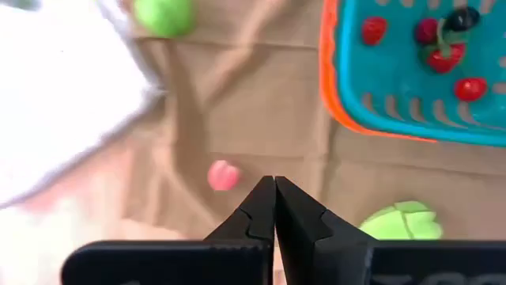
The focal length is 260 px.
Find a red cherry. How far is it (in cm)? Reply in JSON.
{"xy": [471, 87], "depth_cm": 25.3}
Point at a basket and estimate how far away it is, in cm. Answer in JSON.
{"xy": [392, 100], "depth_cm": 27.3}
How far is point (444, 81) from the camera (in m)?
0.270
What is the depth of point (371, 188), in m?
0.290
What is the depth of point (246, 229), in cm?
6.2
